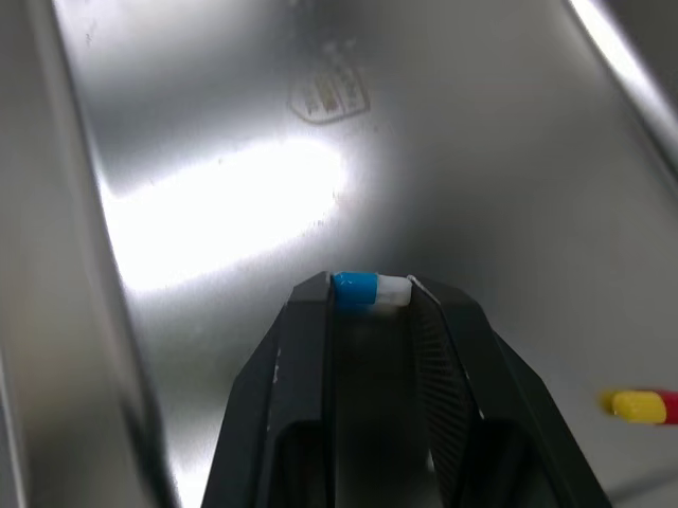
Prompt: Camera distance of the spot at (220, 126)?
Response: Roughly 4.7 in.

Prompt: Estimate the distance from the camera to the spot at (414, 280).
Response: Roughly 3.7 in.

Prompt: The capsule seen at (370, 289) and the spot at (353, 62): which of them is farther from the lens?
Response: The spot at (353, 62).

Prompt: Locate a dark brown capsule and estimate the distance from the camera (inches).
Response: Dark brown capsule not found.

